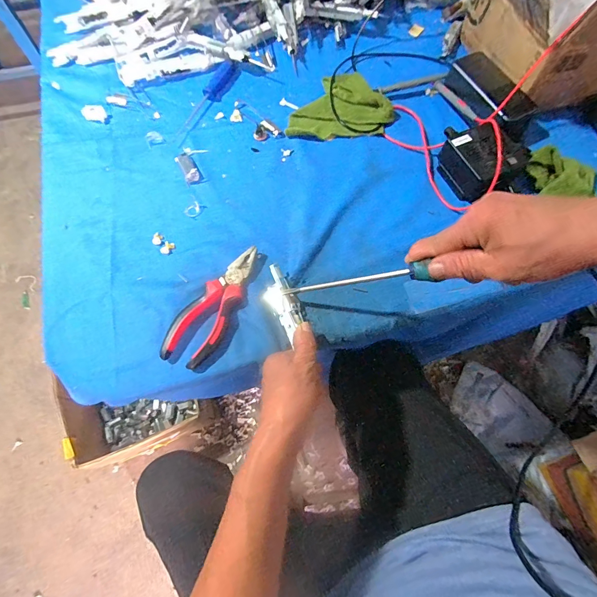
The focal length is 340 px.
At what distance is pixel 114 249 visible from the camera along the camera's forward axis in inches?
17.40

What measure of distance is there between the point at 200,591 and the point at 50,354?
29.8cm

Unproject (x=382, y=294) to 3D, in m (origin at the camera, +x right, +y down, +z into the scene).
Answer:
(0.100, -0.005, 0.410)

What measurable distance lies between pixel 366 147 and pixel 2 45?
2060 millimetres

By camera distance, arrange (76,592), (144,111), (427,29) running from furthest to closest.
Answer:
(76,592) → (427,29) → (144,111)

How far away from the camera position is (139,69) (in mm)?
542

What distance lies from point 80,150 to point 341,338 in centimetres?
46.8

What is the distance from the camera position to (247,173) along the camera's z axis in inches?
19.09

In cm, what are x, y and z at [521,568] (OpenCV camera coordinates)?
(20.3, 24.6, 31.3)

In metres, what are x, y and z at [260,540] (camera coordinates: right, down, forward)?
(-0.029, 0.186, 0.265)

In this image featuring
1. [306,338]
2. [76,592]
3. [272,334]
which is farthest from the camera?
[76,592]

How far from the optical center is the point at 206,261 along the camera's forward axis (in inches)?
17.22

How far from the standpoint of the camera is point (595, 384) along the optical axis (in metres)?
0.84

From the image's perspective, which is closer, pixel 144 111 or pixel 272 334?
pixel 272 334

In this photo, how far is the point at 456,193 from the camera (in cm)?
46.0

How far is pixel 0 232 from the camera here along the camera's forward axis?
1189 mm

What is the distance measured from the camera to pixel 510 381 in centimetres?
96.1

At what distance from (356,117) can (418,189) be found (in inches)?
6.03

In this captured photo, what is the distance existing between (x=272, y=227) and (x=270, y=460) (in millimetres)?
282

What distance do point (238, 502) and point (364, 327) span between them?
219mm

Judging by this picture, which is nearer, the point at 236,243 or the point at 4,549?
the point at 236,243

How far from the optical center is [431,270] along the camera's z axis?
0.980 feet

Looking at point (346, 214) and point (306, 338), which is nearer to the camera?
point (306, 338)
